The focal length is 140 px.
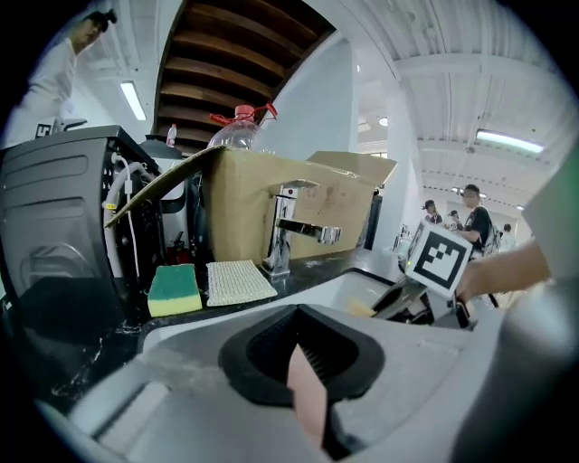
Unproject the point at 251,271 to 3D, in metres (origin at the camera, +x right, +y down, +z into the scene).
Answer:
(-0.071, 0.065, 0.226)

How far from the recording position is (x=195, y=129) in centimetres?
127.7

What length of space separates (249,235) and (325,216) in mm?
212

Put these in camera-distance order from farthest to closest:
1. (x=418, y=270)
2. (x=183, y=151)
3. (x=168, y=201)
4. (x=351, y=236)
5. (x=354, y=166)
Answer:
1. (x=183, y=151)
2. (x=168, y=201)
3. (x=354, y=166)
4. (x=351, y=236)
5. (x=418, y=270)

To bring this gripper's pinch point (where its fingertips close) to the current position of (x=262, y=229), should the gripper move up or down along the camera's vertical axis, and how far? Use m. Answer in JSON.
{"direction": "up", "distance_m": 0.064}

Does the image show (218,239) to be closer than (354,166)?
Yes

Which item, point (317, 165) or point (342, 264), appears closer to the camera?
point (317, 165)

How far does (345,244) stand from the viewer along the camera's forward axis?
49.8cm

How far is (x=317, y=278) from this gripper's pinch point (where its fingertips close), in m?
0.17

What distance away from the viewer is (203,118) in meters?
1.15

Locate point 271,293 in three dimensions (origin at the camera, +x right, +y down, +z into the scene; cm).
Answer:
(-3.0, 8.5, 18.6)

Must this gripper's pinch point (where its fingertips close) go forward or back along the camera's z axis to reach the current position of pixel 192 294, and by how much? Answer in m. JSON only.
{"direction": "forward", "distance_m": 0.020}

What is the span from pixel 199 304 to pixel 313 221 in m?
0.30

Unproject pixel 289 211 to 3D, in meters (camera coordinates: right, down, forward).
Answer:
(-0.007, -0.042, 0.243)

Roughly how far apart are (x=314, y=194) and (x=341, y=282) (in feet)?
0.76

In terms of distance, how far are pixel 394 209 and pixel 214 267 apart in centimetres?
152.0

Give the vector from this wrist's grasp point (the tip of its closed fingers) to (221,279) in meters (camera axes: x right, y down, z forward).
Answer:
(-0.115, 0.015, 0.075)

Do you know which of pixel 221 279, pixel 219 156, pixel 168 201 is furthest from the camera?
pixel 168 201

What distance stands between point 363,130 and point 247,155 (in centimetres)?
503.2

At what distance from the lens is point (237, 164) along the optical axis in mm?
214

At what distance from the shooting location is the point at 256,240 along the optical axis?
283 millimetres

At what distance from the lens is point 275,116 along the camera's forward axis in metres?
0.37

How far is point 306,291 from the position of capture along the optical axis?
0.25m

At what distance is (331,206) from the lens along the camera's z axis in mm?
369

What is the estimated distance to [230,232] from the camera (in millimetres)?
266

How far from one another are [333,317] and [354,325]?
1.5 centimetres

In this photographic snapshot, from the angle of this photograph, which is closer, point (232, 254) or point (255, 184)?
point (255, 184)
